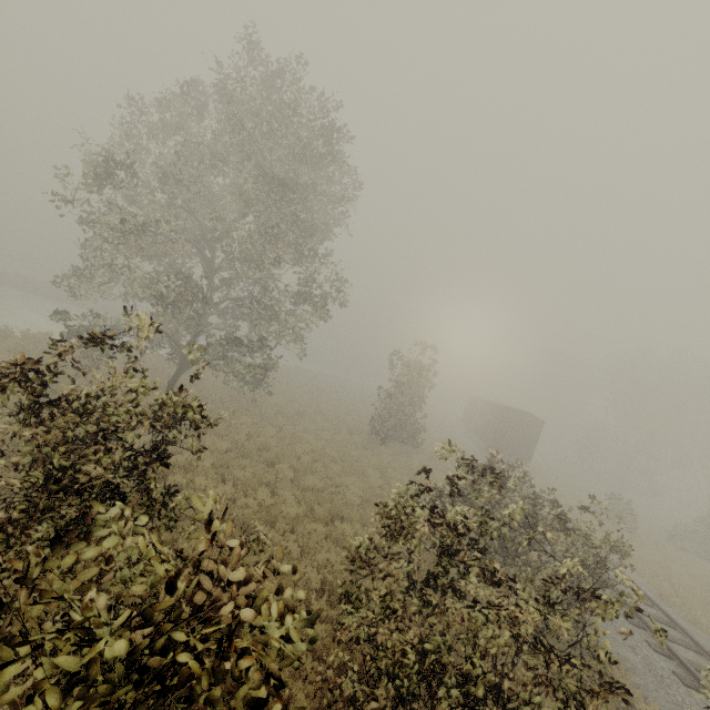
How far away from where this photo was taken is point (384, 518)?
5531mm

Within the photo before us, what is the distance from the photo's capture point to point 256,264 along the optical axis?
13.6 metres

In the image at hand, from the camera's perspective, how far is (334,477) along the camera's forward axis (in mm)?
14836

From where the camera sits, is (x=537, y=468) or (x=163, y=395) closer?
(x=163, y=395)

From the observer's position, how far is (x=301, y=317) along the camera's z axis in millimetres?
15445

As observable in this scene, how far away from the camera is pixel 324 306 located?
16.0 meters

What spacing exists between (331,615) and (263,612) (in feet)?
18.3

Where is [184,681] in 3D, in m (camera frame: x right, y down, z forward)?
(-1.11, 2.12, 2.30)

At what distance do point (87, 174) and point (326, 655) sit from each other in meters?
13.9

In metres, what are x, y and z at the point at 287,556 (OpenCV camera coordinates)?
(-1.61, 4.83, 8.52)

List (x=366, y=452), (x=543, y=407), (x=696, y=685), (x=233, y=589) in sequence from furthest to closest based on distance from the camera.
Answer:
(x=543, y=407) > (x=366, y=452) > (x=696, y=685) > (x=233, y=589)

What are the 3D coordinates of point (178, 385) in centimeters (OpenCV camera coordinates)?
(-984, 170, 1975)

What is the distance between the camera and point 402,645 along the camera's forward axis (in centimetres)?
451

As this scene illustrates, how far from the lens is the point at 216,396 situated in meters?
20.2

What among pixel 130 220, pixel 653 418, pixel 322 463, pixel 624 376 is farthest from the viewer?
pixel 624 376

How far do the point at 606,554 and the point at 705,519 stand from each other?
24521 mm

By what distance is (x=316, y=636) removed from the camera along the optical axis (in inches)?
130

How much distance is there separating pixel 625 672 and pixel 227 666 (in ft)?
34.5

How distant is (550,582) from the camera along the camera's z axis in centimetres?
424

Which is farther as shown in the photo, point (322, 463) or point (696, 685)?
point (322, 463)

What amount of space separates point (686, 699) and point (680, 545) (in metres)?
23.8

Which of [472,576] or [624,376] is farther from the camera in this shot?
[624,376]
